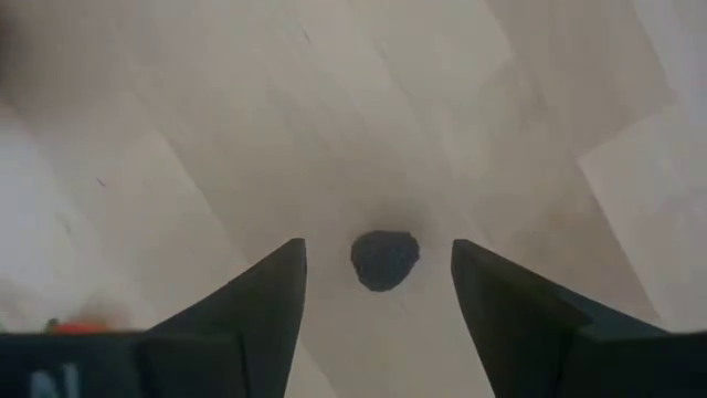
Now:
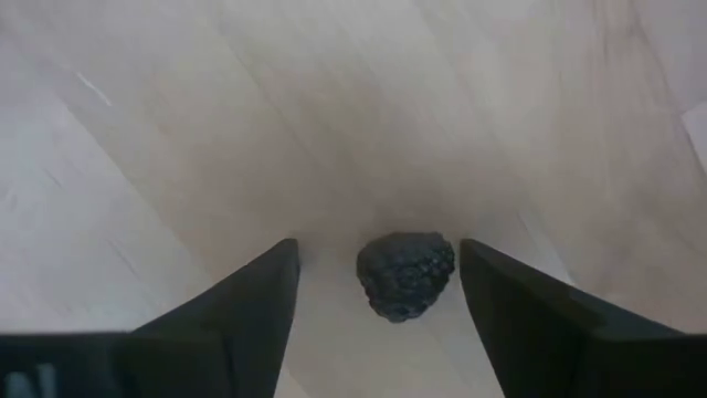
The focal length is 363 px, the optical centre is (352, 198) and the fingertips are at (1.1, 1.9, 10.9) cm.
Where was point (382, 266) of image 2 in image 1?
[368, 254]
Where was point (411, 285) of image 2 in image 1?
[388, 268]
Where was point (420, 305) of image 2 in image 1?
[394, 281]
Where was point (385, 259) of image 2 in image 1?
[370, 249]
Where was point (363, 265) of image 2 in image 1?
[355, 253]
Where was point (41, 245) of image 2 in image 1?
[133, 236]
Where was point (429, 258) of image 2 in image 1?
[401, 249]
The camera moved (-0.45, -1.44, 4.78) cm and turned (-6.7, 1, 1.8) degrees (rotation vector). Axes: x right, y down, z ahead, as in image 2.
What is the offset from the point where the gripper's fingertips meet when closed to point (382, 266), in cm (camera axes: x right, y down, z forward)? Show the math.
Same point in image 1: (368, 254)
Lens distortion: small
With the camera's turn undone = (368, 254) rotated by (6.7, -1, -1.8) degrees = (363, 211)
Disparity in y = 211 − 266 = -55 px
Pixels from centre = 211 − 198 = 13 px
Depth = (focal length × move down − pixels from centre × move ahead) / disparity = (363 × (-1.44) − 13 × 4.78) / (-55) = (-522.72 − 62.14) / (-55) = -584.86 / (-55) = 10.6 cm
Right of the camera = (x − centre x) × depth / focal length = (382 − 352) × 10.6 / 363 = 0.9 cm
Down from the camera = (y − centre y) × depth / focal length = (266 − 198) × 10.6 / 363 = 2.0 cm
From the fingertips = (right, down, depth) − fingertips = (0.9, 2.0, 10.6) − (1.1, 1.9, 10.9) = (-0.2, 0.1, -0.3) cm
Between the fingers? yes
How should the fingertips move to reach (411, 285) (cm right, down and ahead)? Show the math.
Same point in image 1: (388, 268)
Lens distortion: small
With the camera's turn undone = (388, 268) rotated by (6.7, -1, -1.8) degrees = (383, 224)
Disparity in y = 224 − 285 = -61 px
Pixels from centre = 224 − 198 = 26 px
Depth = (focal length × move down − pixels from centre × move ahead) / disparity = (363 × (-1.44) − 26 × 4.78) / (-61) = (-522.72 − 124.28) / (-61) = -647 / (-61) = 10.6 cm
Right of the camera = (x − centre x) × depth / focal length = (411 − 352) × 10.6 / 363 = 1.7 cm
Down from the camera = (y − centre y) × depth / focal length = (285 − 198) × 10.6 / 363 = 2.5 cm
From the fingertips = (right, down, depth) − fingertips = (1.7, 2.5, 10.6) − (1.1, 1.9, 10.9) = (0.6, 0.6, -0.3) cm
Between the fingers? yes
